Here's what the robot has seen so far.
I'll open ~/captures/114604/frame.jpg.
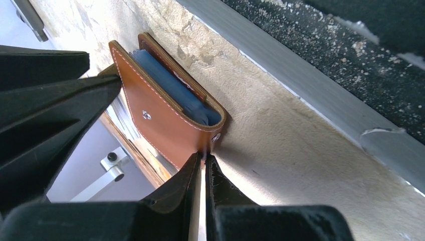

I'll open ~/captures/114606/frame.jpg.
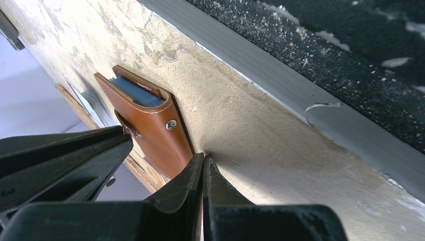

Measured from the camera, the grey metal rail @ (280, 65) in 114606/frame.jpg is 8.2 centimetres away.
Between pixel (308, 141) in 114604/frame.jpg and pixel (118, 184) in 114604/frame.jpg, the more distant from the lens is pixel (118, 184) in 114604/frame.jpg.
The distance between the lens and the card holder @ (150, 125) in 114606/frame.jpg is 13.7 centimetres.
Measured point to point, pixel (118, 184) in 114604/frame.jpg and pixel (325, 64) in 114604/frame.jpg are 77.4 centimetres apart.
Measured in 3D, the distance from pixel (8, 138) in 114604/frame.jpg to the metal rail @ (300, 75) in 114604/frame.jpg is 12.9 centimetres.
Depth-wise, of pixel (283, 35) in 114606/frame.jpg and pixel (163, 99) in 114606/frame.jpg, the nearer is pixel (283, 35) in 114606/frame.jpg.
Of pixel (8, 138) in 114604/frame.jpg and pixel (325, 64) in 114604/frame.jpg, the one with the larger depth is pixel (8, 138) in 114604/frame.jpg.
